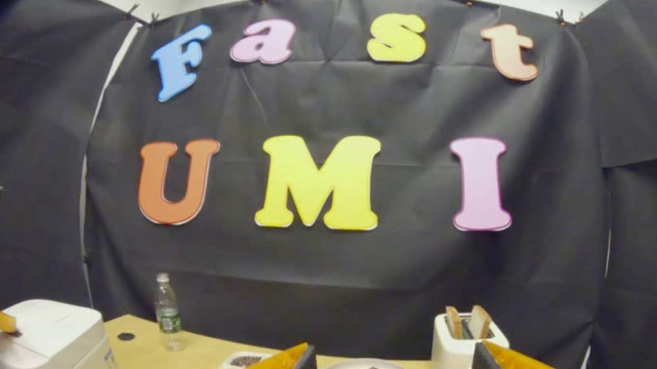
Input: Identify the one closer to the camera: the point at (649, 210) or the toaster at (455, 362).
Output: toaster at (455, 362)
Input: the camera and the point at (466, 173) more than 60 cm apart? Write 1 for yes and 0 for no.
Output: 1
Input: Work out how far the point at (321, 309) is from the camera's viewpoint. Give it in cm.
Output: 84.2
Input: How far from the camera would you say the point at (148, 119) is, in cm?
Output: 103.8
